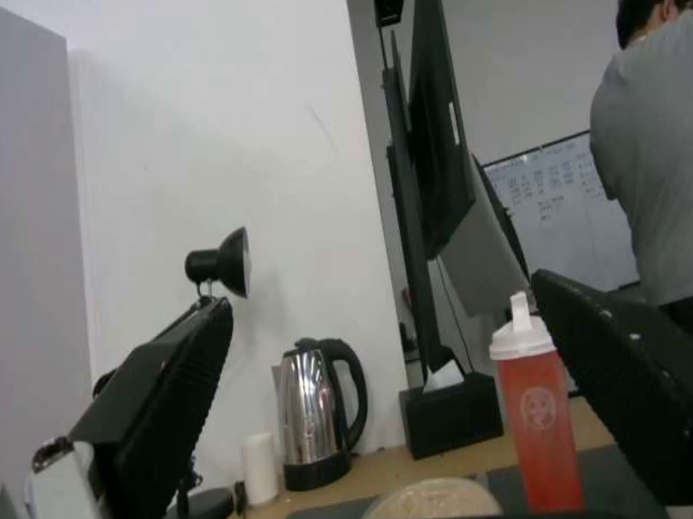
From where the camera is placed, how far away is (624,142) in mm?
1203

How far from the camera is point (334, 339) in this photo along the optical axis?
2.839 ft

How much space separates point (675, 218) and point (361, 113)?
3.313ft

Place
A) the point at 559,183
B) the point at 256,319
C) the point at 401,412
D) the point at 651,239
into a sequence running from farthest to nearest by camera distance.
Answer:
1. the point at 559,183
2. the point at 651,239
3. the point at 256,319
4. the point at 401,412

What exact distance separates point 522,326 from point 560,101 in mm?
3061

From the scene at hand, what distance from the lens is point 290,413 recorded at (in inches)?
31.22

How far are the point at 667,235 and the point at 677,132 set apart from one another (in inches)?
9.43

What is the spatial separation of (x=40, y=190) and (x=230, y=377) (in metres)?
0.608

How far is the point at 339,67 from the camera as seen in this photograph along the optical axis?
3.255ft

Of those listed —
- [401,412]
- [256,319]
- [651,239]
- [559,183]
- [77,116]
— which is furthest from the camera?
[559,183]

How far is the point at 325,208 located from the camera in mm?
967

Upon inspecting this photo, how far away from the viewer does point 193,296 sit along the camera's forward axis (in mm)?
992

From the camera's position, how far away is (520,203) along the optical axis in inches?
109.55

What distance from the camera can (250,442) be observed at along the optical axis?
0.771 metres

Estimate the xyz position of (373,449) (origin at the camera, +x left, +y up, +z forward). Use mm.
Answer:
(-67, -354, 902)

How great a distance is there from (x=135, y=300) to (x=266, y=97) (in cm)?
55.7

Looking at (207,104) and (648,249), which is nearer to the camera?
(207,104)

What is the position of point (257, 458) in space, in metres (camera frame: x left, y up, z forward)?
(0.182, -0.308, 0.746)

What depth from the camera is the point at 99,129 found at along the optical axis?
3.503ft

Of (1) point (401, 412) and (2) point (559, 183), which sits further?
(2) point (559, 183)

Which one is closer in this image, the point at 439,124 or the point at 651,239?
the point at 439,124

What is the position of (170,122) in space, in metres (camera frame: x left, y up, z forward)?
(0.503, 0.294, 1.044)

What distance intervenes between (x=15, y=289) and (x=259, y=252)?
0.563 m
